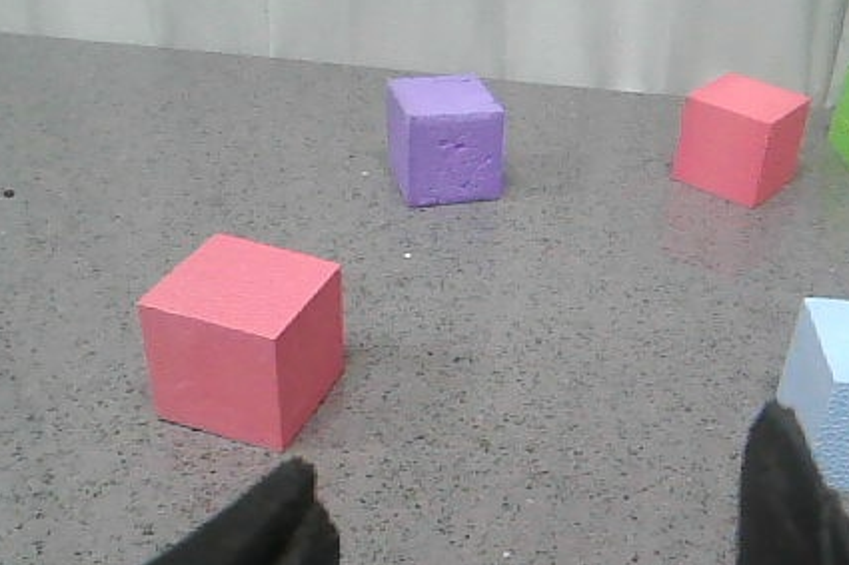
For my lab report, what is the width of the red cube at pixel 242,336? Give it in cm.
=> About 9.4 centimeters across.
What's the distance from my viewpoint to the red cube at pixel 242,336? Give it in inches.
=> Around 15.1 inches.
